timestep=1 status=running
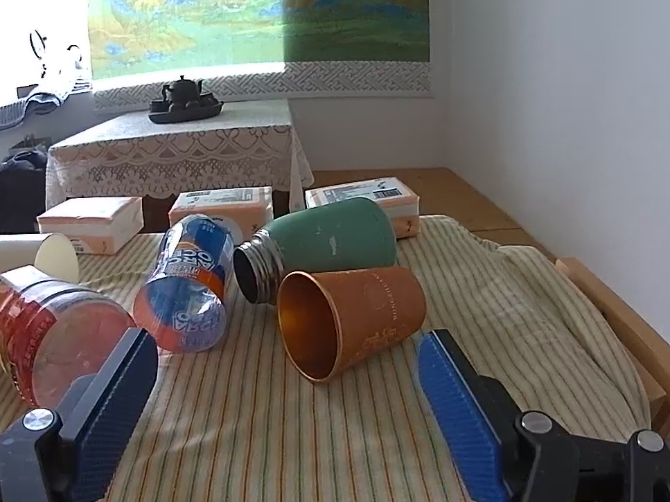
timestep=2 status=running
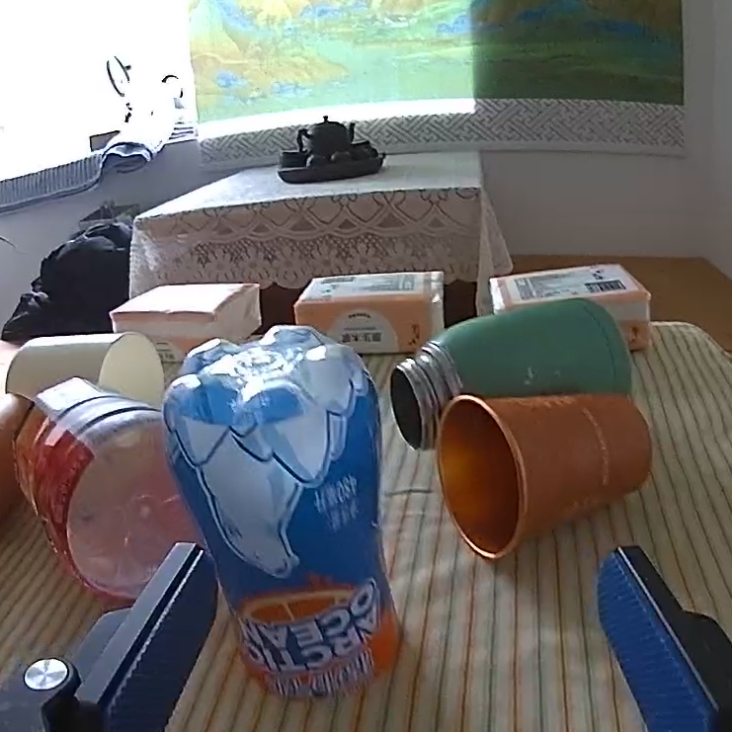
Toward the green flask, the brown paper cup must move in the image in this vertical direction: up.
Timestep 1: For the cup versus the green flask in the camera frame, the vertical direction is down.
